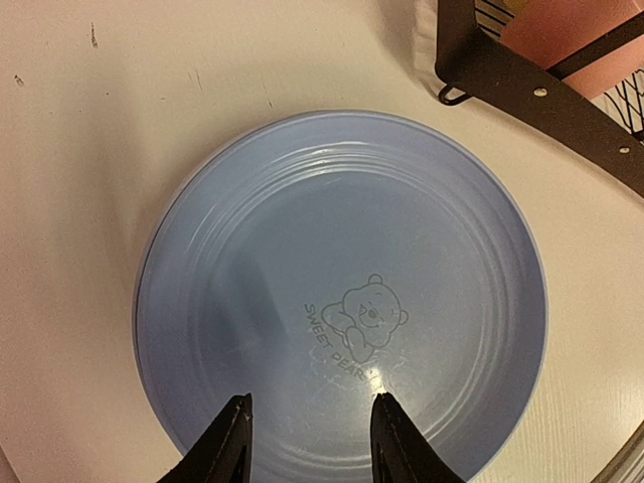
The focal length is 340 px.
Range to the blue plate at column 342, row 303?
160 mm

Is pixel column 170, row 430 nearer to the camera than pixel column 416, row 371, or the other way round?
Pixel column 170, row 430

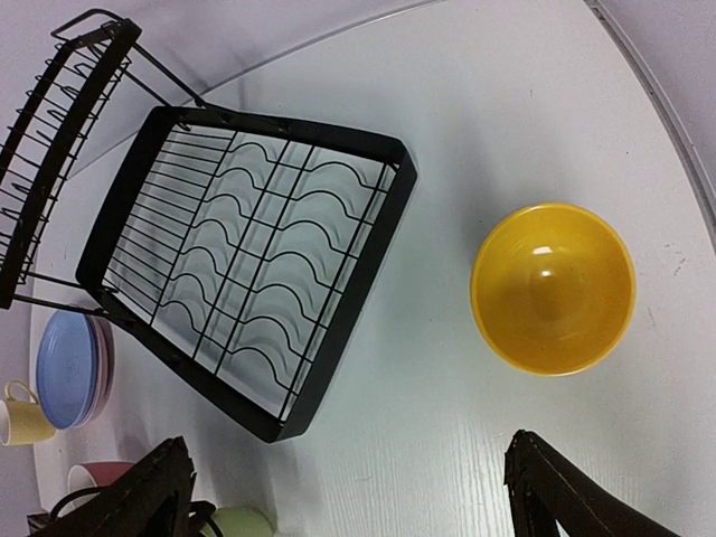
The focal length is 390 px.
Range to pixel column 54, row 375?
502 mm

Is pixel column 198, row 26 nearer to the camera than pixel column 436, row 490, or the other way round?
Pixel column 436, row 490

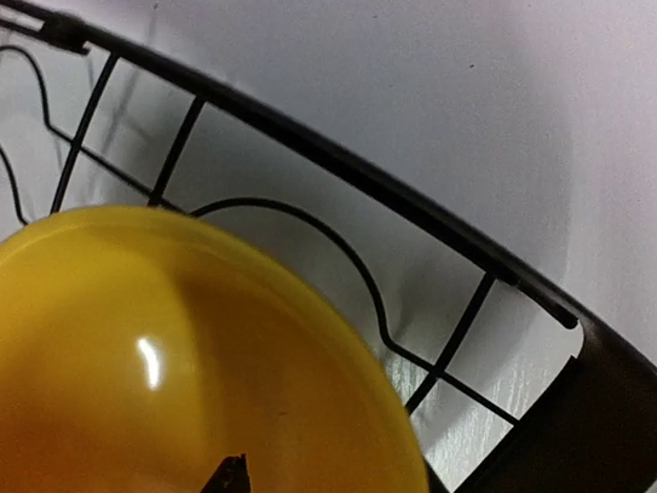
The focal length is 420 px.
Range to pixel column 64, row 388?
94 mm

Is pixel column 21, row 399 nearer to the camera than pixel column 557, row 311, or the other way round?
Pixel column 21, row 399

